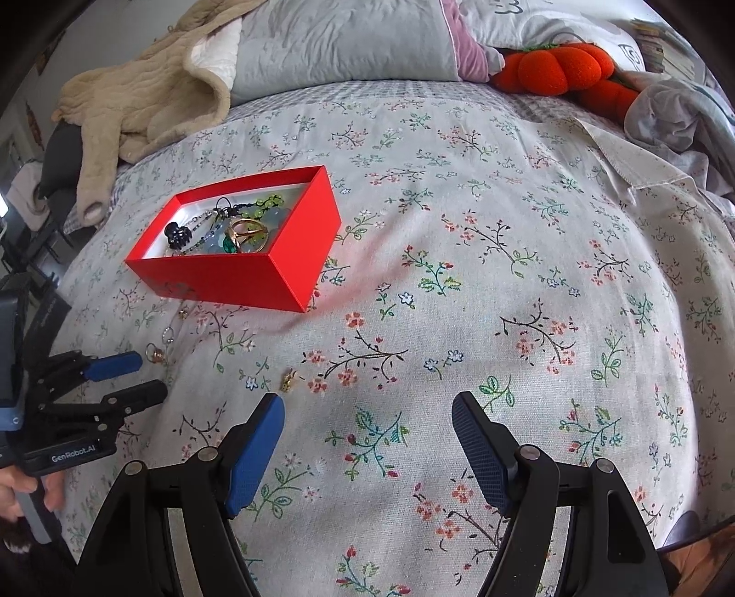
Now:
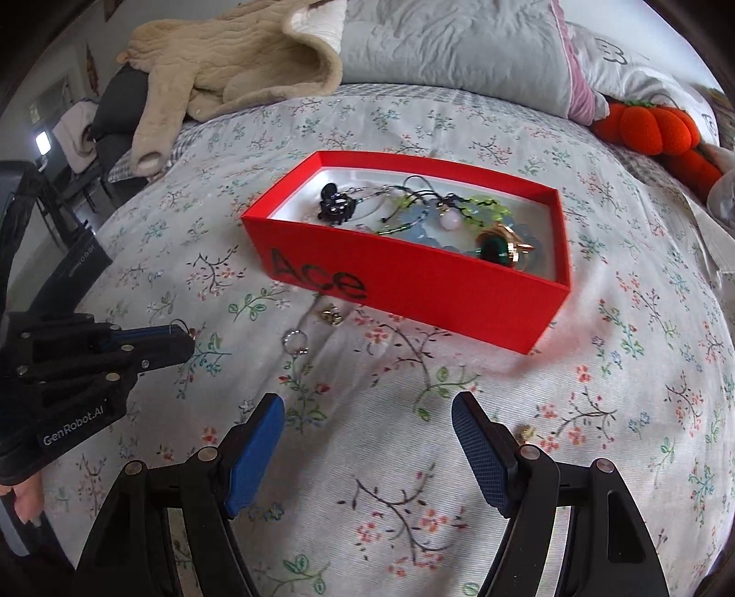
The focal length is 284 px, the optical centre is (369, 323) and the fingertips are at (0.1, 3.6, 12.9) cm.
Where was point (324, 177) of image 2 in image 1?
[181, 212]
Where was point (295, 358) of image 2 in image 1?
[167, 346]
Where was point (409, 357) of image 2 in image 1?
[214, 330]
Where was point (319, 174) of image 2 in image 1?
[178, 211]
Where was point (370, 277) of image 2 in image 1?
[193, 282]
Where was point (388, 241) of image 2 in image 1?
[187, 257]
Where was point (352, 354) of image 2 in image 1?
[189, 336]
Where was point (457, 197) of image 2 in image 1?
[244, 205]
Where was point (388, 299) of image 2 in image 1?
[209, 294]
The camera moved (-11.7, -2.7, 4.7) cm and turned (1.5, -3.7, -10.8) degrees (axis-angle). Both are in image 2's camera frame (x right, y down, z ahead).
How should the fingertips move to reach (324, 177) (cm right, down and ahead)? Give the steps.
Match in image 1: (181, 212)
Lens distortion: too large to triangulate
Estimated depth ≈ 19.3 cm
Right of the camera ≈ -3.4 cm
Down from the camera ≈ -11.1 cm
From the fingertips = (right, down, depth) - fingertips = (-3.4, -11.1, 19.3) - (0.1, 3.6, 12.9) = (-3.5, -14.7, 6.4) cm
Is that point where the fingertips would close? no
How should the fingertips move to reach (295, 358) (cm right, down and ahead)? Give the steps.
Match in image 1: (167, 346)
Lens distortion: too large to triangulate
Estimated depth ≈ 15.8 cm
Right of the camera = (x - centre x) · depth / focal length = (295 - 369) · 15.8 / 284 = -4.1 cm
Down from the camera = (y - centre y) · depth / focal length = (358 - 323) · 15.8 / 284 = 1.9 cm
From the fingertips = (right, down, depth) - fingertips = (-4.1, 1.9, 15.8) - (0.1, 3.6, 12.9) = (-4.2, -1.7, 2.9) cm
Is that point where the fingertips would close? no
